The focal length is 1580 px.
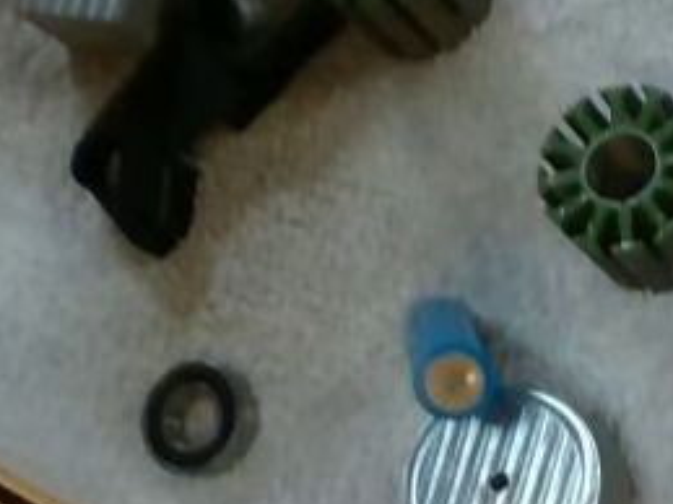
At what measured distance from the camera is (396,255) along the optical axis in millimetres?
425

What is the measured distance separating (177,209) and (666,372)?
148 millimetres

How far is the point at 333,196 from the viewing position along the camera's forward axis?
437mm

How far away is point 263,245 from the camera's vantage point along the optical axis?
44.3cm

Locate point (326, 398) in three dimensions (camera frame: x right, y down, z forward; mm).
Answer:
(-3, 39, 423)

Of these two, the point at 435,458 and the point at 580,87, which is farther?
the point at 580,87

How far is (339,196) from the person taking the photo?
1.433ft

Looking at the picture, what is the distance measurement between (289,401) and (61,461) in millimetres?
73

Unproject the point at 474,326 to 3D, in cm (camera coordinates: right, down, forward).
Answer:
(3.2, 1.7, 37.1)

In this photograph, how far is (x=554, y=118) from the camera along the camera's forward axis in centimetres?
41.4

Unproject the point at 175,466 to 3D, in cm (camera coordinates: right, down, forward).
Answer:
(-4.3, 5.8, 42.8)

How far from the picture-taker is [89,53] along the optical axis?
1.581 feet

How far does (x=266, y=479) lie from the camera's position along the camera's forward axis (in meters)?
0.424

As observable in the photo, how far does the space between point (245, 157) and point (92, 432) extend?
3.51 inches

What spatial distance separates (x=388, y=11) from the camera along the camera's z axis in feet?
1.341

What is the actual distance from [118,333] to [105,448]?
0.033 metres

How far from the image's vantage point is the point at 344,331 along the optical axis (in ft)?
1.396

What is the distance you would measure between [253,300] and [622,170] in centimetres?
12.0

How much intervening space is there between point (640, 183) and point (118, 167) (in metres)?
0.159

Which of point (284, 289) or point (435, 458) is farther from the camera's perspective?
point (284, 289)
